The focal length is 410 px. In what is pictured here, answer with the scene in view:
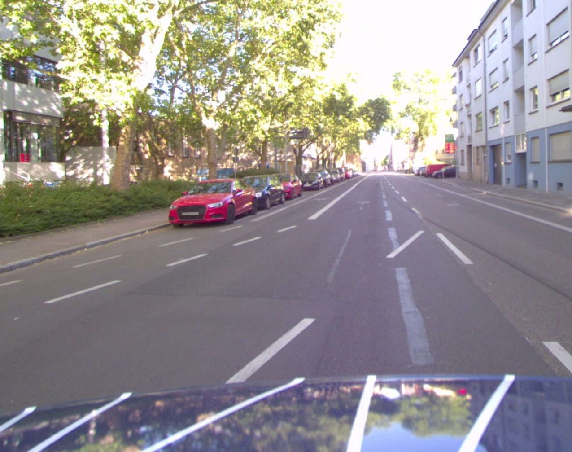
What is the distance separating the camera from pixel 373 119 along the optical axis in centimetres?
4896

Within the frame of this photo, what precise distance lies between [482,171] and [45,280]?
3147cm

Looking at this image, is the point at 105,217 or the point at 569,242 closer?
the point at 569,242

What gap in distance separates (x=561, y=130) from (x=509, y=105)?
29.7 ft

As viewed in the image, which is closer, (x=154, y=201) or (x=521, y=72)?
(x=154, y=201)

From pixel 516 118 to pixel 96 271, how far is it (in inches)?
933

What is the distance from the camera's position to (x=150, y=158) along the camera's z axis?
154 ft

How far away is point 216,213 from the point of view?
12.7 meters

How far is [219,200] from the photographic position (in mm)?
13114

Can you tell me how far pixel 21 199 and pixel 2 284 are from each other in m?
5.81

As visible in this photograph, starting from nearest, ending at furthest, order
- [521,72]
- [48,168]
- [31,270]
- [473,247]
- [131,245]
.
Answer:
[473,247] → [31,270] → [131,245] → [521,72] → [48,168]

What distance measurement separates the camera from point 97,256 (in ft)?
34.1

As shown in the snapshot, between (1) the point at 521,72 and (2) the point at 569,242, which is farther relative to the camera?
(1) the point at 521,72

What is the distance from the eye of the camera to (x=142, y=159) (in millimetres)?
45261

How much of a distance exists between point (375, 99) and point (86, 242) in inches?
1626

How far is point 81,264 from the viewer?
375 inches

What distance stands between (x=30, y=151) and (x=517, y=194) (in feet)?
98.1

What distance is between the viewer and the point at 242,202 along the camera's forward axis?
14.3m

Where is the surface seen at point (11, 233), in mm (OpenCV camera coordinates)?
(-6198, 22, 11397)

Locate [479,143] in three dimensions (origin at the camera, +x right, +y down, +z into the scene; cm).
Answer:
(1663, -692, 3165)

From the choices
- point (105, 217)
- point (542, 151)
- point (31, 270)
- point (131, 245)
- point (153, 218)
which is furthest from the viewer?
point (542, 151)

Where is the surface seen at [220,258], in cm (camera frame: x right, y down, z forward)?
(-114, 59, 872)

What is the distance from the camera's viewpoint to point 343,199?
21510 millimetres
